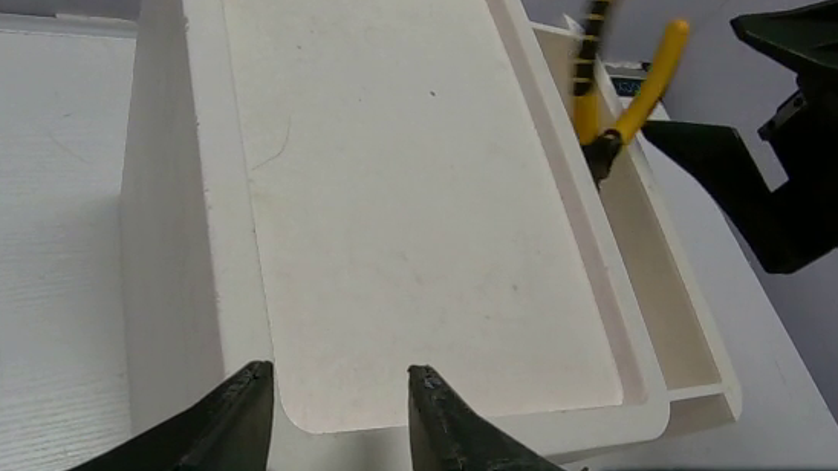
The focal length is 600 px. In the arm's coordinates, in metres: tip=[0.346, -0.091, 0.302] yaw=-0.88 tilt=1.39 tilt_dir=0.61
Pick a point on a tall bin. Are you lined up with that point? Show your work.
Tall bin: at (387, 211)
Where the gripper would land if it went straight down: (286, 425)
Offset right in the picture ≈ 0.035 m
Offset up in the picture ≈ 0.093 m
Picture right, in the arm's axes = (cos(yaw), sin(yaw)) = (cos(-0.88), sin(-0.88)) = (0.637, -0.771)
Picture up, in the arm's axes = (-sin(yaw), cos(yaw)) = (0.771, 0.637)
Move = offset right × picture right + offset up × picture up = 0.035 × (0.637, -0.771) + 0.093 × (0.771, 0.637) = (0.094, 0.032) m
Goal = tip + move = (0.346, -0.091) + (0.094, 0.032) = (0.440, -0.059) m
Length of the move = √(0.094² + 0.032²) = 0.099 m
Lined up (within 0.02 m)? 0.099 ≥ 0.02, so no
